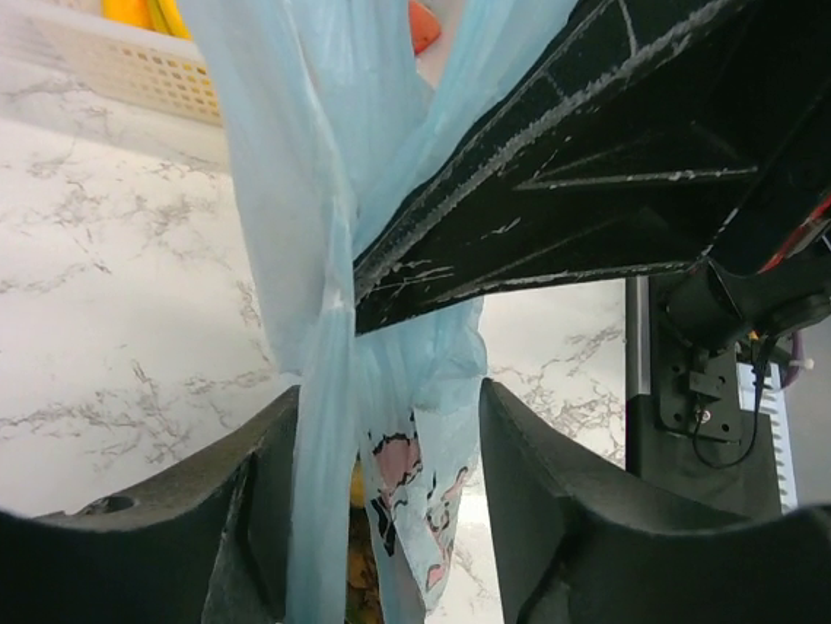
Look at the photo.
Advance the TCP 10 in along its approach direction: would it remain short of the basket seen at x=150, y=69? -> Yes
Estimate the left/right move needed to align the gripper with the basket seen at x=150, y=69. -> Around 17.8 cm to the left.
